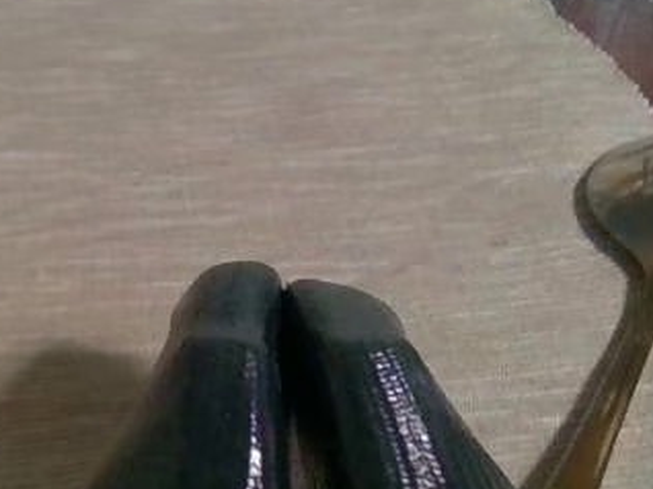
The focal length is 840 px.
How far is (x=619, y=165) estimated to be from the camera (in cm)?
20.9

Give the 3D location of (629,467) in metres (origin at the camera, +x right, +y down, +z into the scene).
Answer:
(0.047, 0.035, 0.140)

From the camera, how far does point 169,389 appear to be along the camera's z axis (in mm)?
74

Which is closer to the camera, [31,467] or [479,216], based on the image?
[31,467]

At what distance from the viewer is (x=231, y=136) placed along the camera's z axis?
21.2 centimetres

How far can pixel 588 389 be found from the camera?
0.499 feet

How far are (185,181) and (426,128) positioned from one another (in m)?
0.067

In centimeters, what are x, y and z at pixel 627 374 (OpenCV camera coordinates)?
(5.2, 2.3, 15.5)

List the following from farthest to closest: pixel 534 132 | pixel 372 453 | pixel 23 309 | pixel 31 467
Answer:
pixel 534 132, pixel 23 309, pixel 31 467, pixel 372 453

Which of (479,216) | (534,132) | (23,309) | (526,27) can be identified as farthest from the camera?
(526,27)

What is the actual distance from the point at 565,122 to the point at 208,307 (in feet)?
0.528

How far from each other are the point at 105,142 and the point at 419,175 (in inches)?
3.08

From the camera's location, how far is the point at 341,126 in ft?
0.723

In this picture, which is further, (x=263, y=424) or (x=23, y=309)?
(x=23, y=309)

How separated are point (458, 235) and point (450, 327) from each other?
30 millimetres

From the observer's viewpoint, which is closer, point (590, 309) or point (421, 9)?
point (590, 309)

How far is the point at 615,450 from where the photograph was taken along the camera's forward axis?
0.142 m

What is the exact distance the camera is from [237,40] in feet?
0.851

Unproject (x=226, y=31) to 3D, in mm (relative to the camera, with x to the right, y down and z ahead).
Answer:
(-32, -68, 265)

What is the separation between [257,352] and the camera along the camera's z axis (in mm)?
81

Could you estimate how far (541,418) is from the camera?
5.75 inches
